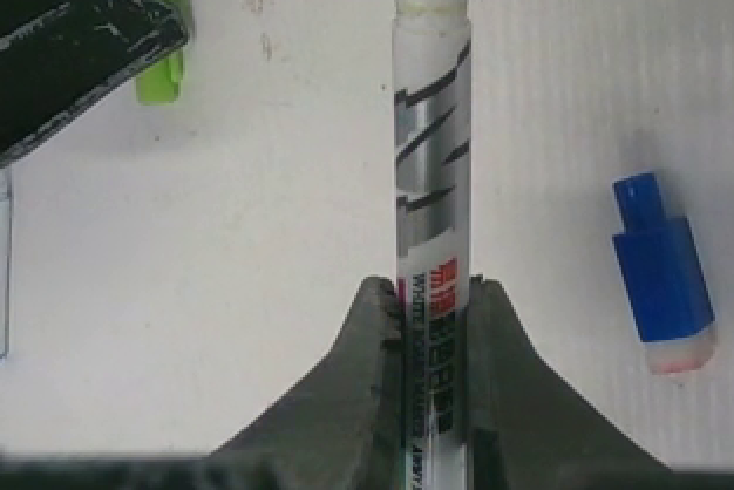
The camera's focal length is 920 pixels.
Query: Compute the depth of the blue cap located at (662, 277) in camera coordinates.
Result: 18.0cm
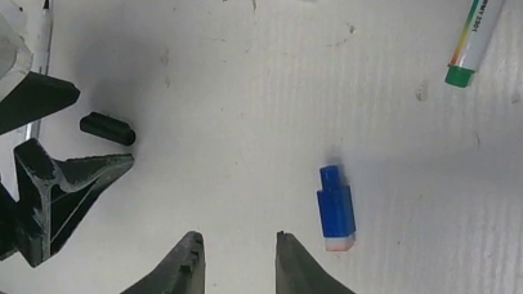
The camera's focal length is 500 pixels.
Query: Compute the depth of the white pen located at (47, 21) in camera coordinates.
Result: 34.2cm
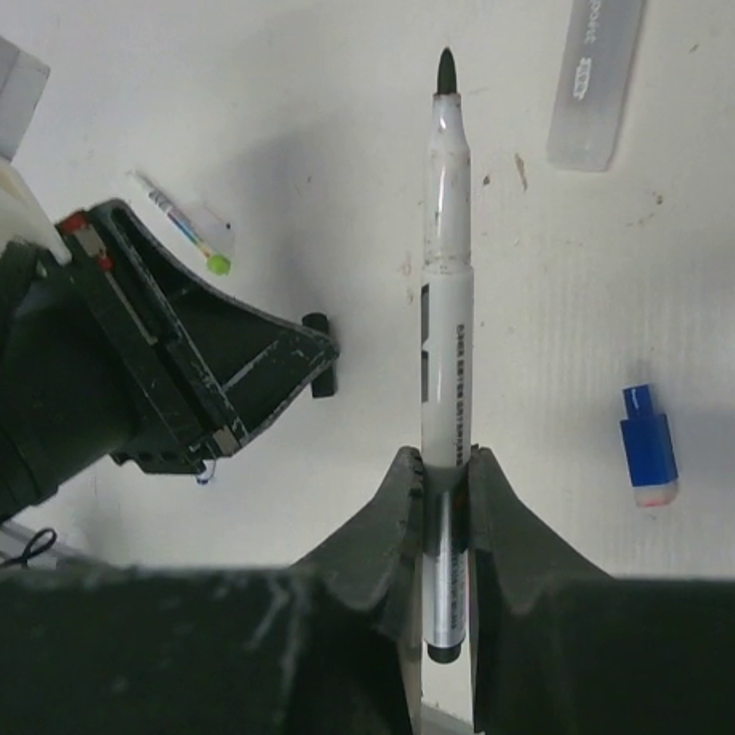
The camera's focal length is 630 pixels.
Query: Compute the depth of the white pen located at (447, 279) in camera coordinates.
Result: 11.2cm
